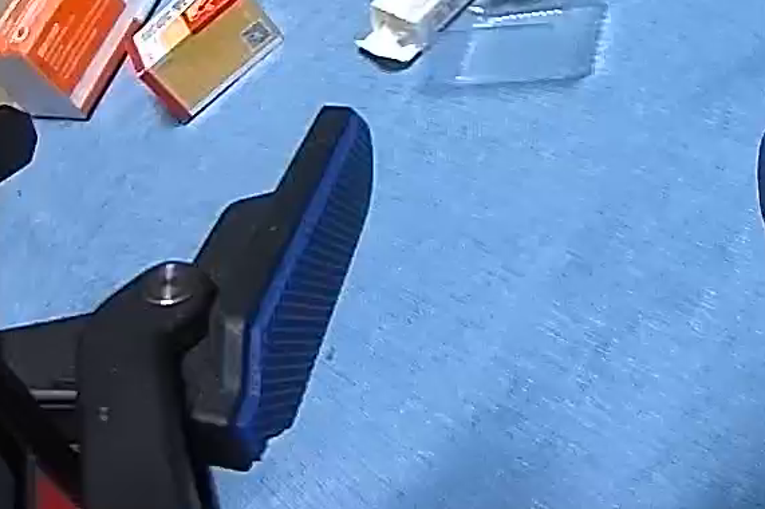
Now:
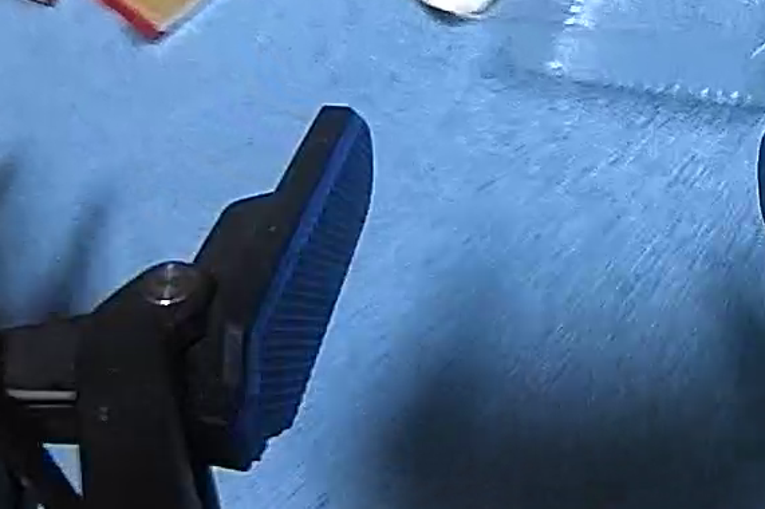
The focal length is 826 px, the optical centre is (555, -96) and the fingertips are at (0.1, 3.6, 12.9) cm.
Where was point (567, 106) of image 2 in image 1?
[467, 98]
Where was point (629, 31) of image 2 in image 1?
[502, 52]
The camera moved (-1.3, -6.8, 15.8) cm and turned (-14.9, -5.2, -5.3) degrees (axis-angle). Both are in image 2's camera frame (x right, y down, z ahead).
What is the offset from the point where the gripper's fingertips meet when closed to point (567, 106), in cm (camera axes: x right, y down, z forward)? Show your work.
Same point in image 1: (467, 98)
Lens distortion: small
Without the rotation = (467, 98) rotated by (14.9, 5.2, 5.3) degrees = (537, -126)
Parallax in y = -126 - 106 = -232 px
Pixels from centre = -126 - (-96) = -30 px
Depth = (focal length * move down - pixels from centre * move ahead) / parallax = (826 * (-6.8) - (-30) * 15.8) / (-232) = (-5616.8 - (-474)) / (-232) = -5142.8 / (-232) = 22.2 cm
Right of the camera = (x - centre x) * depth / focal length = (567 - 555) * 22.2 / 826 = 0.3 cm
Down from the camera = (y - centre y) * depth / focal length = (106 - (-96)) * 22.2 / 826 = 5.4 cm
From the fingertips = (right, down, depth) - fingertips = (0.3, 5.4, 22.2) - (0.1, 3.6, 12.9) = (0.2, 1.8, 9.3) cm
Between the fingers? no
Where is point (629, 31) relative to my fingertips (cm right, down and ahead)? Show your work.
Same point in image 1: (502, 52)
Lens distortion: small
Without the rotation = (502, 52) rotated by (14.9, 5.2, 5.3) degrees = (574, -166)
Parallax in y = -166 - 31 = -197 px
Pixels from centre = -166 - (-96) = -70 px
Depth = (focal length * move down - pixels from centre * move ahead) / parallax = (826 * (-6.8) - (-70) * 15.8) / (-197) = (-5616.8 - (-1106)) / (-197) = -4510.8 / (-197) = 22.9 cm
Right of the camera = (x - centre x) * depth / focal length = (629 - 555) * 22.9 / 826 = 2.1 cm
Down from the camera = (y - centre y) * depth / focal length = (31 - (-96)) * 22.9 / 826 = 3.5 cm
From the fingertips = (right, down, depth) - fingertips = (2.1, 3.5, 22.9) - (0.1, 3.6, 12.9) = (2.0, -0.1, 10.0) cm
Between the fingers? no
